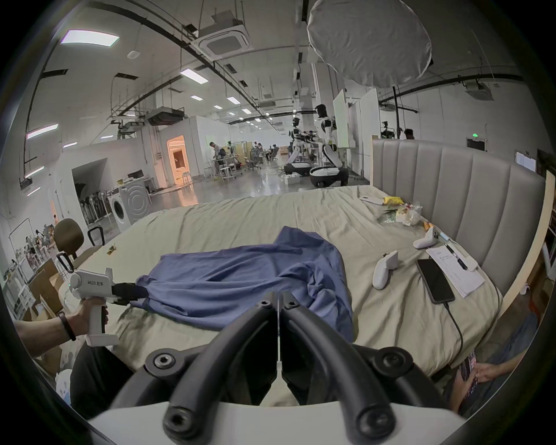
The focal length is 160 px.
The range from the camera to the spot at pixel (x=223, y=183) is 200.1 in.
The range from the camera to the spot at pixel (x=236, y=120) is 253.9 in.
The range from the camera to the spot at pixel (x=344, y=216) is 27.7 in.
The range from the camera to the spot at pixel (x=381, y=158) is 34.6 in.
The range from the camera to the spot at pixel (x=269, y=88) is 238.8 in.
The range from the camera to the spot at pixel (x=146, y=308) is 12.7 in.
